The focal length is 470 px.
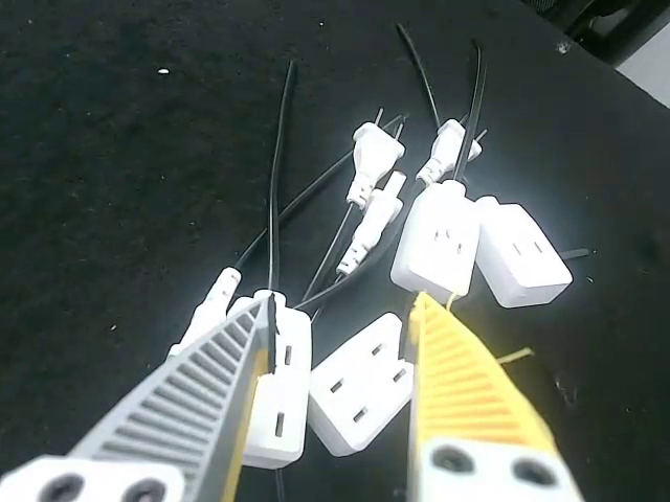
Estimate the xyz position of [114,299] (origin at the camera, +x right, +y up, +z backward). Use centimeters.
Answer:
(-7.5, -2.0, -17.2)

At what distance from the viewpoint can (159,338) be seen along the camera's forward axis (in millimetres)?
171

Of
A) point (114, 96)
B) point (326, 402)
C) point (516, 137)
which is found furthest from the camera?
point (516, 137)

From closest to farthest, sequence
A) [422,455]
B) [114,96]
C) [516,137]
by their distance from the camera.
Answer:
[422,455], [114,96], [516,137]

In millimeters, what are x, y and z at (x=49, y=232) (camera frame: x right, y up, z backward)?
(-100, 4, -175)

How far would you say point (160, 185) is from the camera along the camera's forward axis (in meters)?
0.20

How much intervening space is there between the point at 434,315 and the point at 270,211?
10.4 centimetres

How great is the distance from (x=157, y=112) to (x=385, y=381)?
15.1cm

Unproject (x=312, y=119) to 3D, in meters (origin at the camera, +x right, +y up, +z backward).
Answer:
(-0.005, 0.064, -0.243)

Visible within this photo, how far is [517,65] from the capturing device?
0.33 metres

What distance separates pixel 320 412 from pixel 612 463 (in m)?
0.14

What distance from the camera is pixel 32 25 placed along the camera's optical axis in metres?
0.21

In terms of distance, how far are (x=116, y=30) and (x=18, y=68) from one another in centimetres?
4.9

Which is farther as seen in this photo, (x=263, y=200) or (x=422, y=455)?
(x=263, y=200)

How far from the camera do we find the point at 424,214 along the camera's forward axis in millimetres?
213

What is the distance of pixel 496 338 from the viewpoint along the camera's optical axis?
0.22 metres

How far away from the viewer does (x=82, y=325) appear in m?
0.17

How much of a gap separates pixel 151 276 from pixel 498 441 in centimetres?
13.8

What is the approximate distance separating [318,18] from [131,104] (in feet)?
0.43

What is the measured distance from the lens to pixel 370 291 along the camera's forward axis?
20.8cm

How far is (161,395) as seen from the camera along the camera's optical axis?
9.0cm

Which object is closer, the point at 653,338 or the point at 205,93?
the point at 205,93
